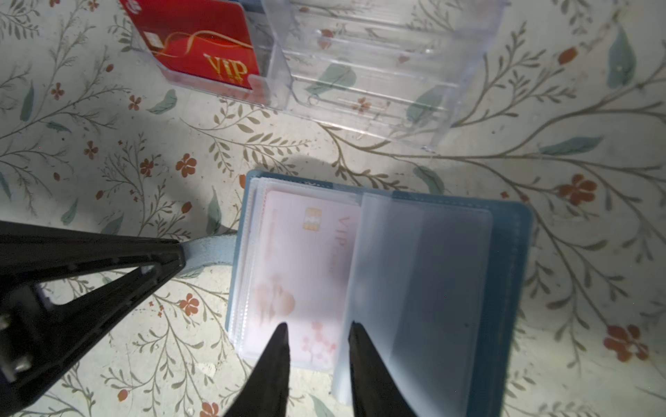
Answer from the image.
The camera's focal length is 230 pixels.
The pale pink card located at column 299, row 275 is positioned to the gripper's left.
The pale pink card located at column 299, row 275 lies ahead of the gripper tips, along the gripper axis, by 0.037 metres.
